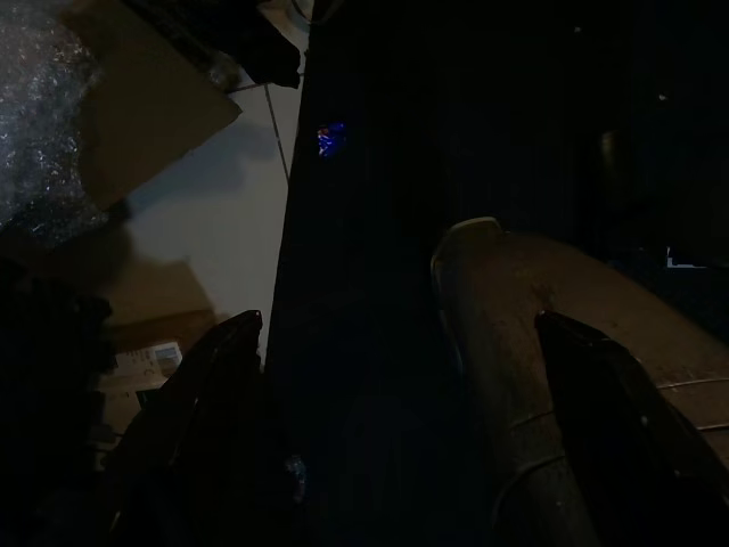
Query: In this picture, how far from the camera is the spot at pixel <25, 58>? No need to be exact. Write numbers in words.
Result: Ten inches.
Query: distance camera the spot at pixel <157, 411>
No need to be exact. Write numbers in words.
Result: Three inches.
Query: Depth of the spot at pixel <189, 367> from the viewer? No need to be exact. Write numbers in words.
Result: Three inches.
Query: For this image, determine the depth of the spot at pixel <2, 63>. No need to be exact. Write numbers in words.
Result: Ten inches.
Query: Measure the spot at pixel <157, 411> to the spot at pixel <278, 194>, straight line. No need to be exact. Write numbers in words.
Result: Twenty-one inches.
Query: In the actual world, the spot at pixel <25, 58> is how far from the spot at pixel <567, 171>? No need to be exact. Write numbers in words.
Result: Twenty-three inches.
